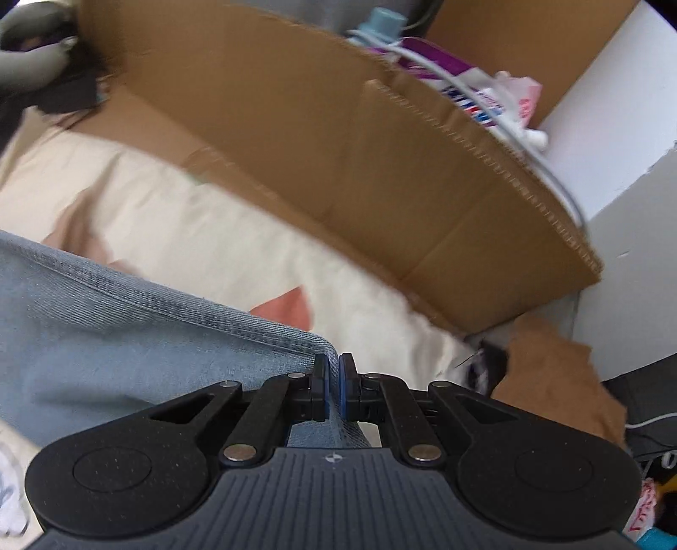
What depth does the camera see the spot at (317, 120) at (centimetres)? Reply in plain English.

From where the picture was taken, the spot at (317, 120) is about 27.7 cm away.

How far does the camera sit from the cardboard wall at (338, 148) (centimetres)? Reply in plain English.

In this image, the depth of the cardboard wall at (338, 148) is roughly 28.3 cm.

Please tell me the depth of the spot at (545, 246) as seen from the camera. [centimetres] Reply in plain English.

Relative to the camera, the spot at (545, 246) sits at a depth of 19.2 cm.

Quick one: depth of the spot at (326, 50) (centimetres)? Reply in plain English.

The spot at (326, 50) lies at roughly 22.1 cm from the camera.

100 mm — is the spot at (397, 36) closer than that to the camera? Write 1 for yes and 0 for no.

0

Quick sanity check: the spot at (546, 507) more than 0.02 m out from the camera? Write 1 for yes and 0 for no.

1

